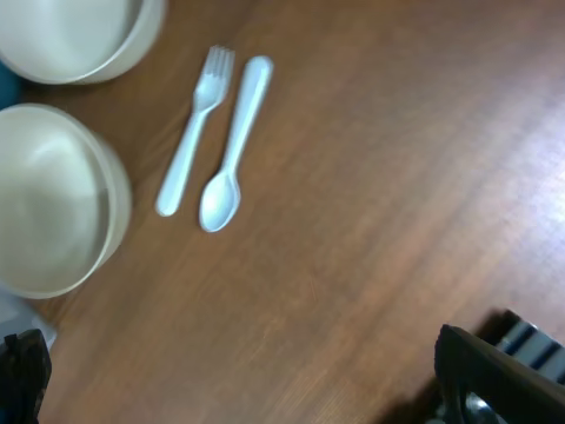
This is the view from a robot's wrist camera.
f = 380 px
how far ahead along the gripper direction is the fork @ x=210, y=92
Roughly 292 millimetres ahead of the tips.
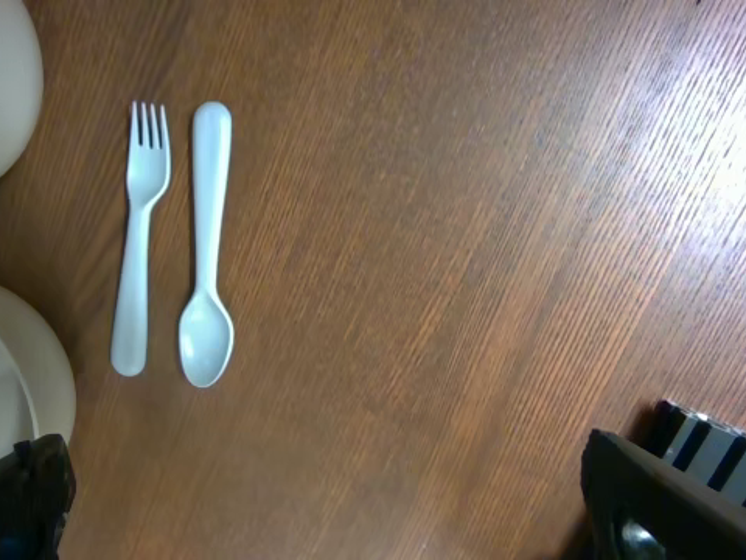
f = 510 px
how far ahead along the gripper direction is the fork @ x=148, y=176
Roughly 215 millimetres ahead of the tips.
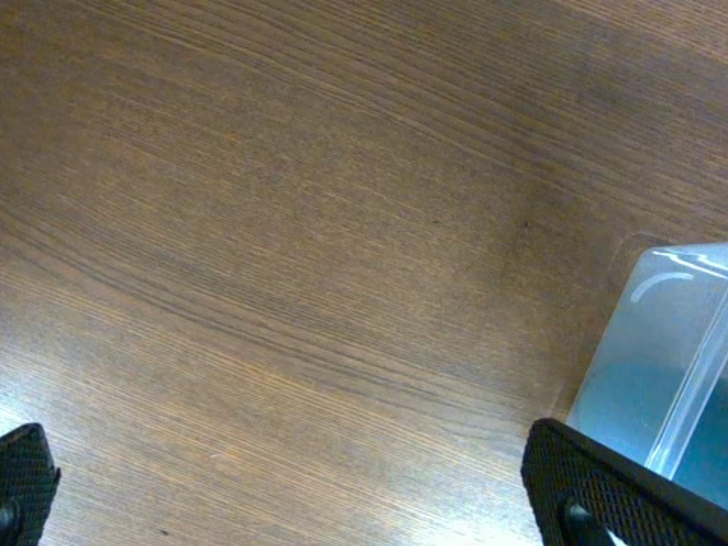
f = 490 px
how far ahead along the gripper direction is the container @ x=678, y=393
Roughly 98 millimetres ahead of the tips.
